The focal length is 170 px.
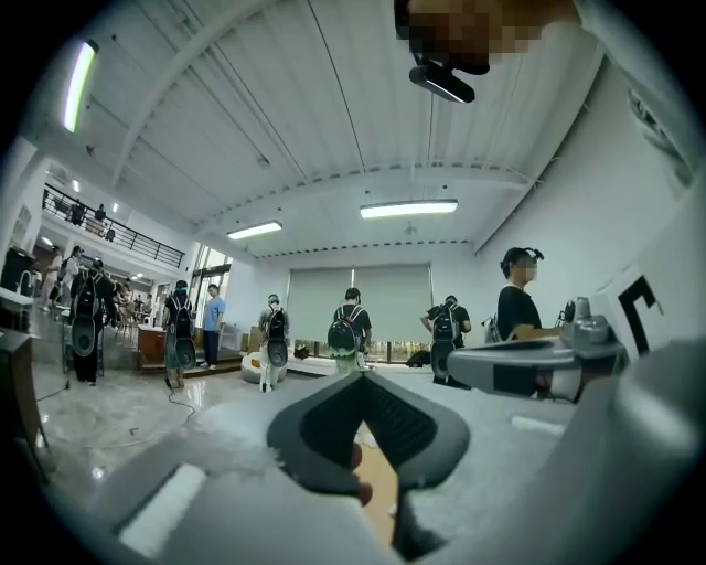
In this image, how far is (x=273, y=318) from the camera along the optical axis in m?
2.335

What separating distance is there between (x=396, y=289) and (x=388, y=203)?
1.995m

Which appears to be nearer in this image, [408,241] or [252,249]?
[408,241]

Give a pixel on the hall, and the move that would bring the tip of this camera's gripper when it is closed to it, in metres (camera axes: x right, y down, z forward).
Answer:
[351,332], offset (-0.076, 0.391, 1.552)

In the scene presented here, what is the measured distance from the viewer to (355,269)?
3743 millimetres

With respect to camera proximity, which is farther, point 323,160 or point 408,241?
point 408,241

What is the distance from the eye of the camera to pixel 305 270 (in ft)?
13.248

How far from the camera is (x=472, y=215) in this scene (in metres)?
2.208

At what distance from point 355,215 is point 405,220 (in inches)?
31.75

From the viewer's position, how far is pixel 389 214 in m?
1.902

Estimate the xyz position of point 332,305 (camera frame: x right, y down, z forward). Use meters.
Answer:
(-0.570, 0.362, 3.694)

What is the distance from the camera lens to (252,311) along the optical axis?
3.982 m

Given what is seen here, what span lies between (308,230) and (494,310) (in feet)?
11.941

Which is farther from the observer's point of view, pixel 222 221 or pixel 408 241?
pixel 408 241

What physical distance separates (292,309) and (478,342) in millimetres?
4059

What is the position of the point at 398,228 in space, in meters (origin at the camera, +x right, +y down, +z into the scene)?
(0.717, -1.060, 2.796)

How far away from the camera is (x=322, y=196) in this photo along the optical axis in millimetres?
1887

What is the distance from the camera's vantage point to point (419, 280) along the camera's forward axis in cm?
335.9
